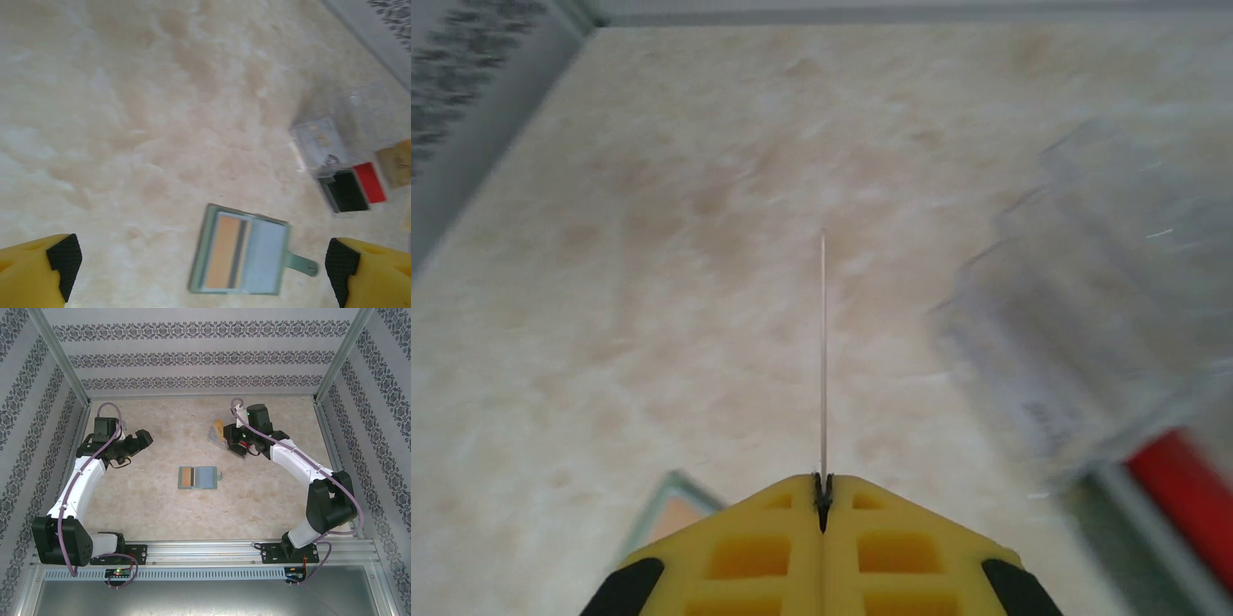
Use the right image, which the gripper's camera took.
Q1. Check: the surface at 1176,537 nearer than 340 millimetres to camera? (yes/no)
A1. Yes.

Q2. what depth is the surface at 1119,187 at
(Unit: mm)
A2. 288

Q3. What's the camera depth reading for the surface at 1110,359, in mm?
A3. 253

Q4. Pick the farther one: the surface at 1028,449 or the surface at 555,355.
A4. surface at 555,355

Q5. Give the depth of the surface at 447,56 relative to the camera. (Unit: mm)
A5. 582

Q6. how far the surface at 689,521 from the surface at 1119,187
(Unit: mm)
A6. 317

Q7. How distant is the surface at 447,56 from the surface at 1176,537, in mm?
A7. 788

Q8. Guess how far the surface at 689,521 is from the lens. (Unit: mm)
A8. 297

